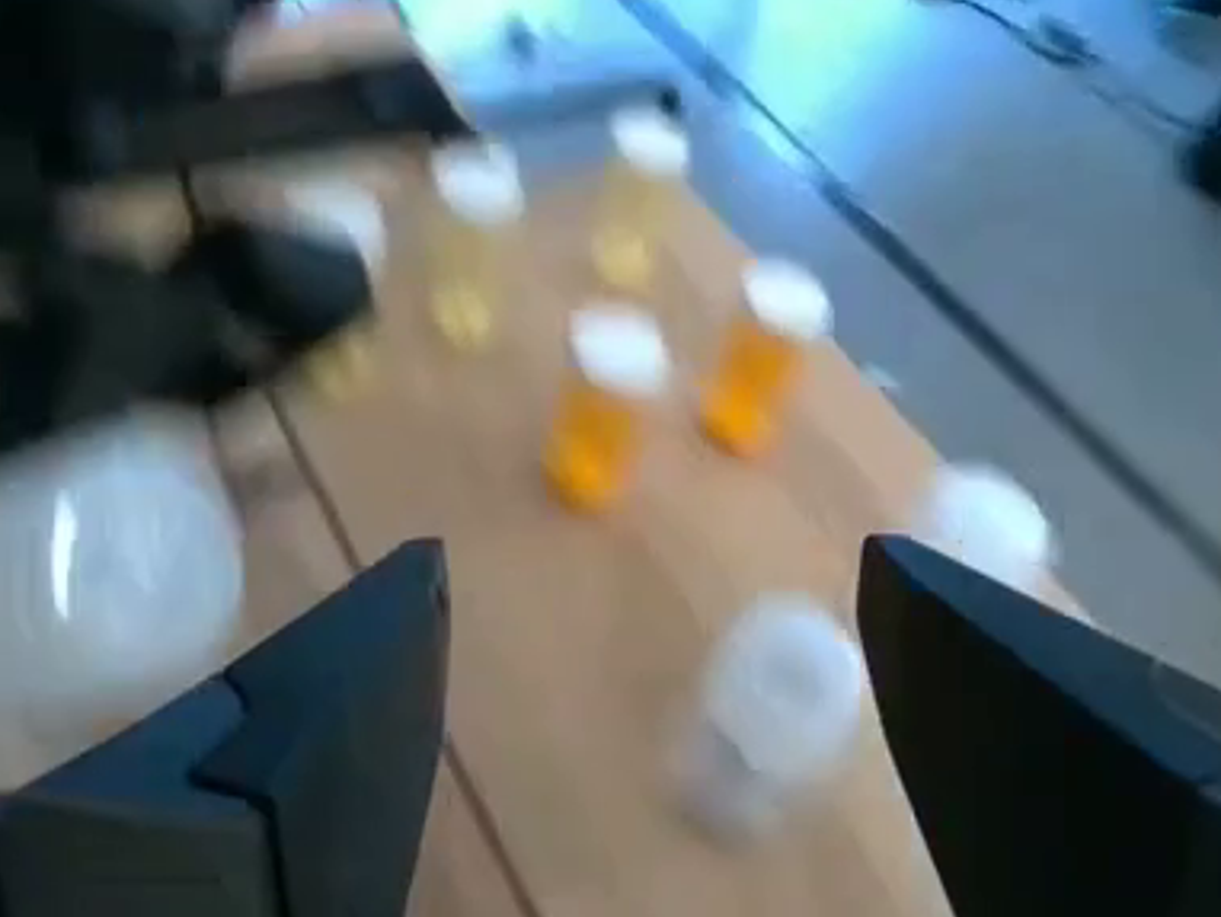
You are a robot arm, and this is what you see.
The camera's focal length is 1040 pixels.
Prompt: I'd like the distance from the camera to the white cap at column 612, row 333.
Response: The depth is 280 mm.

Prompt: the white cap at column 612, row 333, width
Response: Looks like 25 mm.

